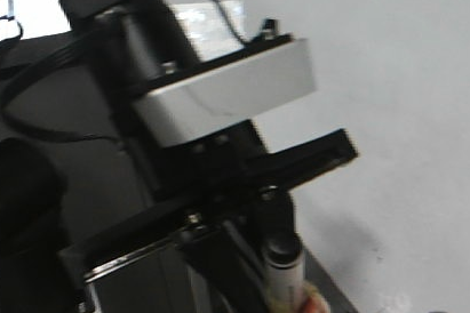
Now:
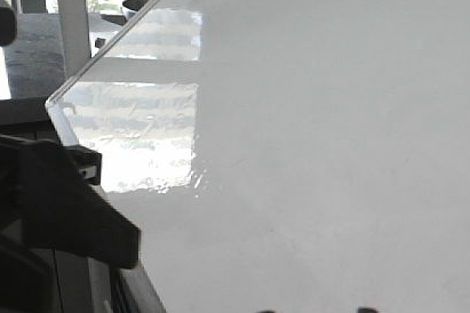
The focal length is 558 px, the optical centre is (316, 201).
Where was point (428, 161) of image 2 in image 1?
[464, 1]
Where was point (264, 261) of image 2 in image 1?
[324, 118]
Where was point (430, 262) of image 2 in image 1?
out of view
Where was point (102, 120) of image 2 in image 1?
hidden
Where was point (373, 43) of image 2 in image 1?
out of view
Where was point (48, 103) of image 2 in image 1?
hidden
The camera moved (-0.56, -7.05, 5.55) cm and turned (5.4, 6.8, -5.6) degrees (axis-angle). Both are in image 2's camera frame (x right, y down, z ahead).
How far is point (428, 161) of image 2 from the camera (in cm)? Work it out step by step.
In image 1: (464, 1)
Lens distortion: small
Without the rotation = (464, 1) rotated by (-5.4, -6.8, 5.6) degrees = (407, 74)
Disparity in y = 74 - 161 = -87 px
Pixels from centre = 74 - 201 = -127 px
Depth = (focal length * move down - pixels from centre * move ahead) / disparity = (558 * (-7.05) - (-127) * 5.55) / (-87) = (-3933.9 - (-704.85)) / (-87) = -3229.05 / (-87) = 37.1 cm
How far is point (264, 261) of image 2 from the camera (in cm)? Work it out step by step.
In image 1: (324, 118)
Lens distortion: small
Without the rotation = (324, 118) rotated by (-5.4, -6.8, 5.6) degrees = (263, 169)
Disparity in y = 169 - 261 = -92 px
Pixels from centre = 169 - 201 = -32 px
Depth = (focal length * move down - pixels from centre * move ahead) / disparity = (558 * (-7.05) - (-32) * 5.55) / (-92) = (-3933.9 - (-177.6)) / (-92) = -3756.3 / (-92) = 40.8 cm
